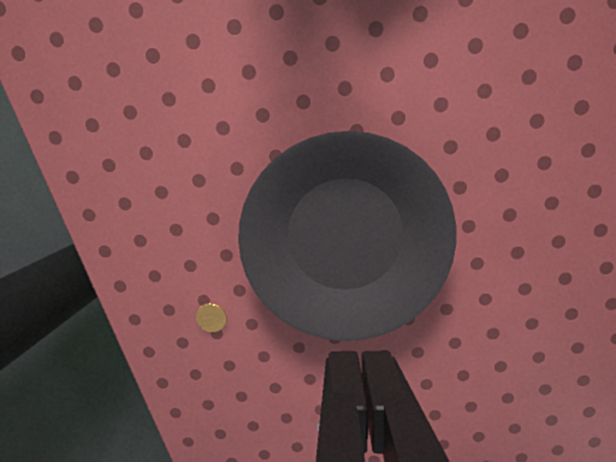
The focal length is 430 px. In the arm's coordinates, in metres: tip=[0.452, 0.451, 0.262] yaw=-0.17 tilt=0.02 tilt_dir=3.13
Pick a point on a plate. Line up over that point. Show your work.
Plate: pixel (347, 236)
Where the gripper would land: (339, 223)
Gap right in the image ≈ 0.005 m
Gap up in the image ≈ -0.009 m
Image right, in the arm's axes = (cos(yaw), sin(yaw)) = (cos(-0.17), sin(-0.17)) = (0.986, -0.169)
Image up, in the arm's axes = (-sin(yaw), cos(yaw)) = (0.169, 0.986)
Move = gap right × image right + gap up × image up = 0.005 × (0.986, -0.169) + (-0.009) × (0.169, 0.986) = (0.003, -0.010) m
New position = tip + move = (0.452, 0.451) + (0.003, -0.010) = (0.455, 0.441) m
Distance to move = √(0.003² + (-0.010)²) = 0.010 m
Lined up before the move (within 0.02 m)? 0.010 < 0.02, so yes
